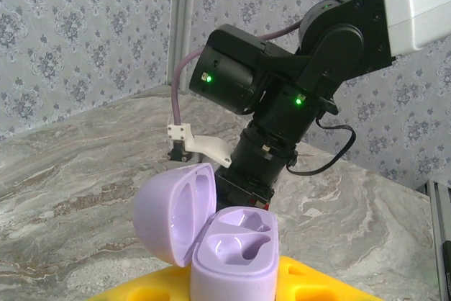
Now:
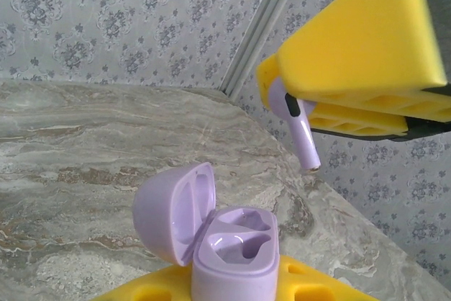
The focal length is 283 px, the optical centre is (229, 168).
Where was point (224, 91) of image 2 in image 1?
[170, 84]
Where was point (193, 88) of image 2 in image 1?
[143, 92]
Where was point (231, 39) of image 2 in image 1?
[159, 36]
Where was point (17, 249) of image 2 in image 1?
[46, 275]
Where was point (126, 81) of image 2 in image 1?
[80, 110]
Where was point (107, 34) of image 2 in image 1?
[45, 76]
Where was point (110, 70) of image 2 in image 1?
[61, 106]
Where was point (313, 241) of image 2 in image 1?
[281, 188]
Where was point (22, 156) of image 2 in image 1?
[19, 208]
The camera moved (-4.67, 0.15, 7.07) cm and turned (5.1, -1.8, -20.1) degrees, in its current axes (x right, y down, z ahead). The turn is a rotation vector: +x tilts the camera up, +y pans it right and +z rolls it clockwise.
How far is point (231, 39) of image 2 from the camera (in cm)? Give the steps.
Match in image 1: (159, 36)
Lens distortion: small
With the camera's turn undone = (159, 36) rotated by (-5.1, 1.8, 20.1) degrees = (214, 52)
Shift in x = 214 - 231 = -17 px
Pixels from centre = 214 - 229 = -15 px
Depth = (focal length * move right - pixels from centre * move ahead) / shift = (283 * (-4.67) - (-15) * 7.07) / (-17) = (-1321.61 - (-106.05)) / (-17) = -1215.56 / (-17) = 71.5 cm
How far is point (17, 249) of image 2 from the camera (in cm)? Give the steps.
Match in image 1: (46, 275)
Lens distortion: small
With the camera's turn undone = (46, 275) rotated by (-5.1, 1.8, 20.1) degrees = (24, 232)
Shift in y = 232 - 249 = -17 px
Pixels from centre = 232 - 168 = 64 px
Depth = (focal length * move down - pixels from centre * move ahead) / shift = (283 * 0.15 - 64 * 7.07) / (-17) = (42.45 - 452.48) / (-17) = -410.03 / (-17) = 24.1 cm
